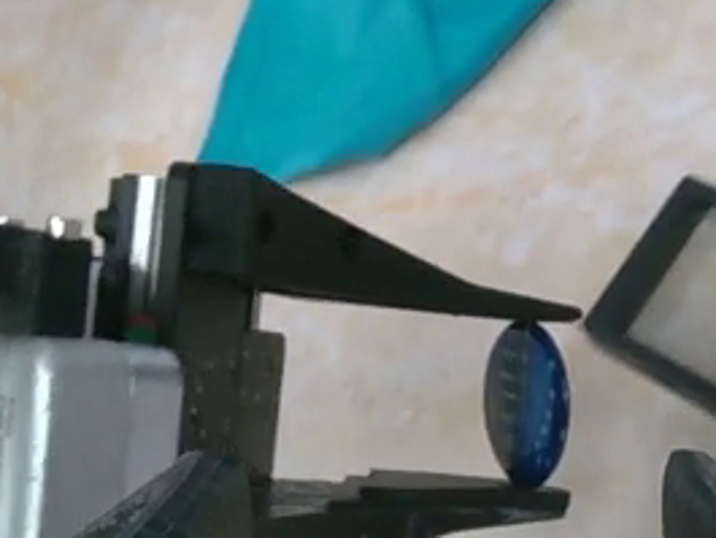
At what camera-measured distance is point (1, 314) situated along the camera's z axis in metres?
0.180

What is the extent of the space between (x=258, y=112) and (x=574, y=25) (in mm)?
155

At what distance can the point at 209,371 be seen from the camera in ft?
0.790

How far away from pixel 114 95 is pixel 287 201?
401 mm

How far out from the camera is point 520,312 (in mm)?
293

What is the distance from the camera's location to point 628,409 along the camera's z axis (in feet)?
1.340

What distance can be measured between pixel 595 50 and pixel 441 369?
14.8 cm

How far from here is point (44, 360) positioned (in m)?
0.174

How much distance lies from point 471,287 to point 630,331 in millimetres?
152

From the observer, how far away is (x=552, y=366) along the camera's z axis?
0.289 metres

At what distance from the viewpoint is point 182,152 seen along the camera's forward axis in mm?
578

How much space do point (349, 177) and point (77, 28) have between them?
0.224m

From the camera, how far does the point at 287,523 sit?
0.814 feet

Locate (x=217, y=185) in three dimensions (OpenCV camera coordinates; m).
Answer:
(-0.026, -0.016, 0.231)

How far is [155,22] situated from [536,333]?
39.5 centimetres

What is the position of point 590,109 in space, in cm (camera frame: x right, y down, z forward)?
(9.5, -6.4, 46.9)

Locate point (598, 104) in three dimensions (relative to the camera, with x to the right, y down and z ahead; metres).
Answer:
(0.098, -0.067, 0.469)

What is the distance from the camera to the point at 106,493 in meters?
0.178
